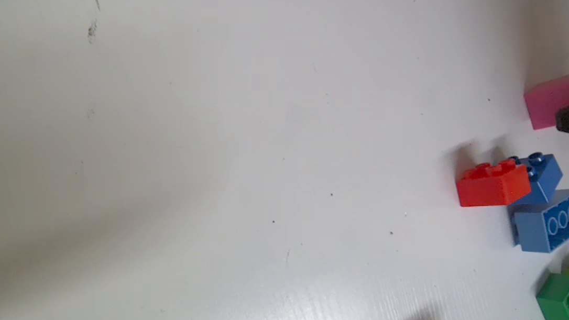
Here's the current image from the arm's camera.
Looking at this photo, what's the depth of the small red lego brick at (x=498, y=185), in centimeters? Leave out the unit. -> 24
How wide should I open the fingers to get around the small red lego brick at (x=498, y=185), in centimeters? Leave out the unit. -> 3
